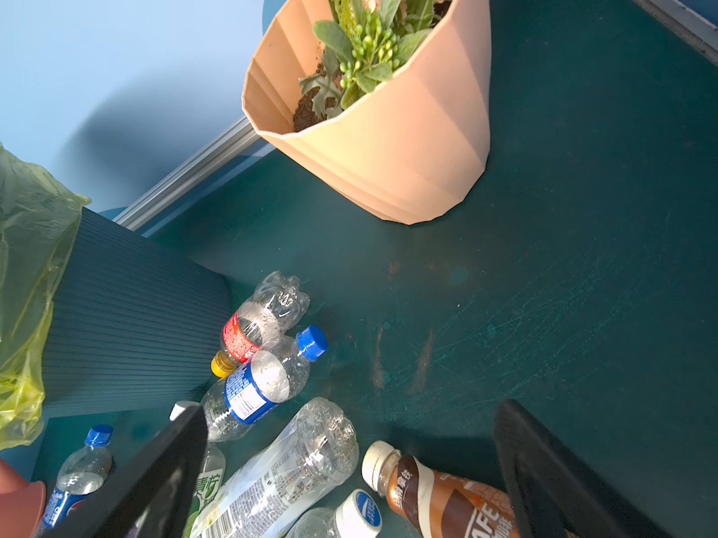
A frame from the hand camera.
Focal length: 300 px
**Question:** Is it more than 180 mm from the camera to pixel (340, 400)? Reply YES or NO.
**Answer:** YES.

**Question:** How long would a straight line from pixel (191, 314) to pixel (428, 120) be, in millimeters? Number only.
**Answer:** 354

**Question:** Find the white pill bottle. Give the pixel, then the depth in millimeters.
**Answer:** No white pill bottle visible.

